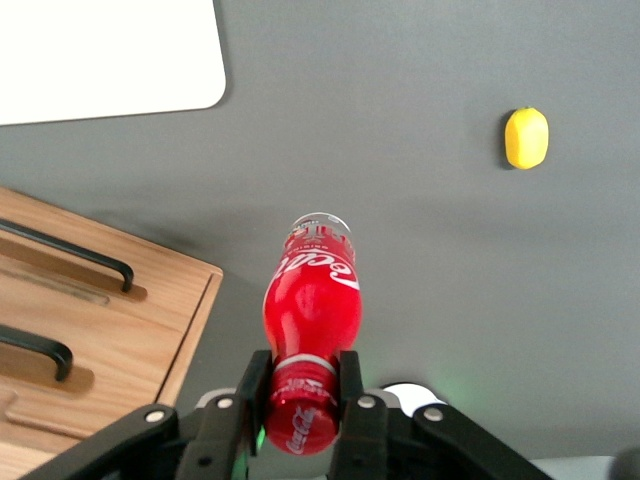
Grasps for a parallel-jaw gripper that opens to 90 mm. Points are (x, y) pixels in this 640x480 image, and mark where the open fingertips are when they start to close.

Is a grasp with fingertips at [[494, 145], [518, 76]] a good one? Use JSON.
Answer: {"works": false, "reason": "slips"}

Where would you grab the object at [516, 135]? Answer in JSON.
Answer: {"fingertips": [[513, 169], [532, 103]]}

